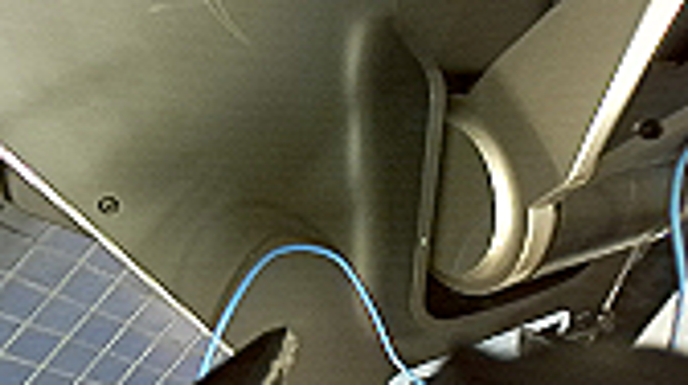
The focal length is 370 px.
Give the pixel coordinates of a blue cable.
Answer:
[301, 251]

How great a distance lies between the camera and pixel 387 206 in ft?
0.792

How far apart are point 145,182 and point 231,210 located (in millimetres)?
48

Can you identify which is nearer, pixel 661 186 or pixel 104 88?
pixel 104 88

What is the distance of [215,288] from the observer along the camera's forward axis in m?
0.223

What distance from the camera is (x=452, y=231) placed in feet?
0.743

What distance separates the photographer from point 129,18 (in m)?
0.176

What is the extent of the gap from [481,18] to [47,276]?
56.6 cm

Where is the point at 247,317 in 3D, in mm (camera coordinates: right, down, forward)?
(-58, 73, 233)

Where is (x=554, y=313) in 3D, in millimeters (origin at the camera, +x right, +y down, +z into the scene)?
(220, 113, 372)

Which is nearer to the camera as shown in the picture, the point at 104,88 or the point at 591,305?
the point at 104,88

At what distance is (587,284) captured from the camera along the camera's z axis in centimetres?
38.4

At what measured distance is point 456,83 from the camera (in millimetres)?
303

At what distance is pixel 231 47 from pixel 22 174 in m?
0.118

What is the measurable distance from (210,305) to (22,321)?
1.361 ft

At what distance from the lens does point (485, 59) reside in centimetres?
30.7

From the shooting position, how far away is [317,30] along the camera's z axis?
0.706ft

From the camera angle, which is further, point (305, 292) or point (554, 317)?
point (554, 317)
